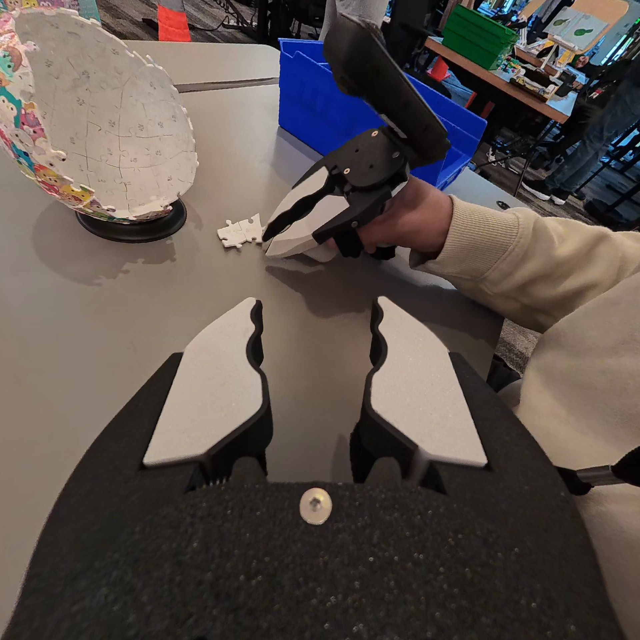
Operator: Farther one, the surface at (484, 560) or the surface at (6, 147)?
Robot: surface at (6, 147)
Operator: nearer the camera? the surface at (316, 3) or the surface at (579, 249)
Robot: surface at (579, 249)
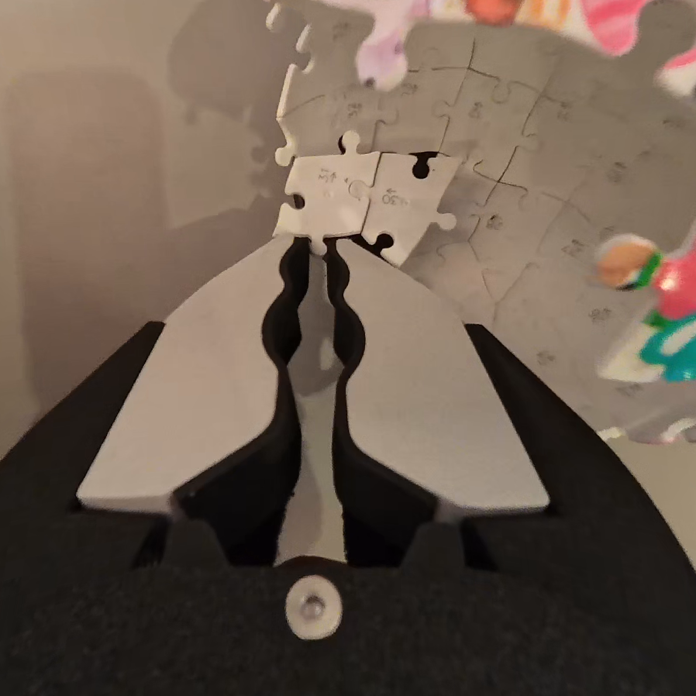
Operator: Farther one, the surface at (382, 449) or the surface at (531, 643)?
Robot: surface at (382, 449)
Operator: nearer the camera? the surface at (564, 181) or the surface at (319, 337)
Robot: surface at (564, 181)
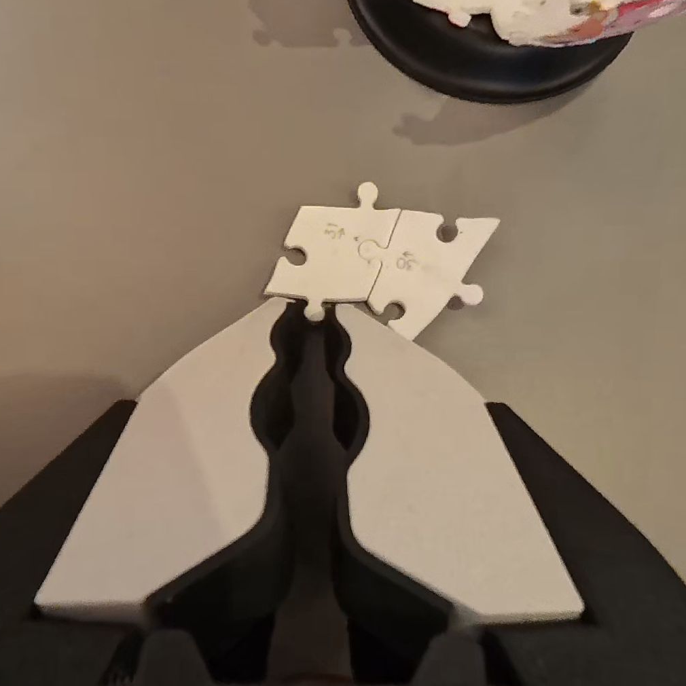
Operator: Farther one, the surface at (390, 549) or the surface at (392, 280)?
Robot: surface at (392, 280)
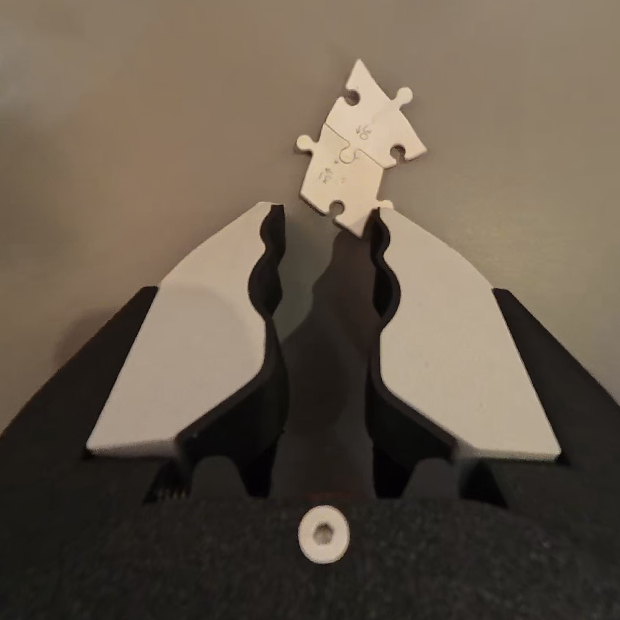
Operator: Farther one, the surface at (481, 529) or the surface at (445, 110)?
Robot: surface at (445, 110)
